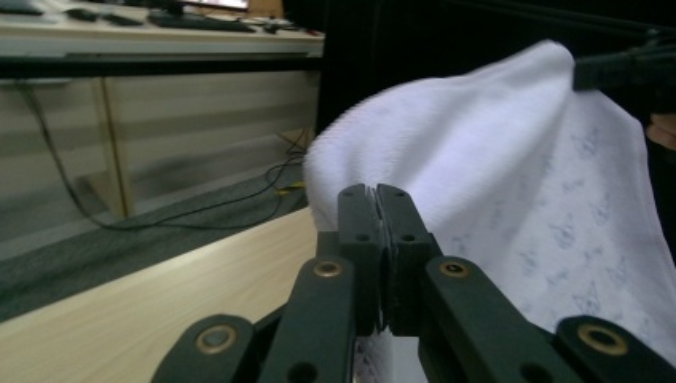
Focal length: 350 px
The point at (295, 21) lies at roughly 1.95 m from the camera.
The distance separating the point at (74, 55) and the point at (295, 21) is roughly 1.20 m.
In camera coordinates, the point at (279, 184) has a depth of 1.89 m.
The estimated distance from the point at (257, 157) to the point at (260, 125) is 0.31 m.
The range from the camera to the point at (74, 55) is 1.03 m.
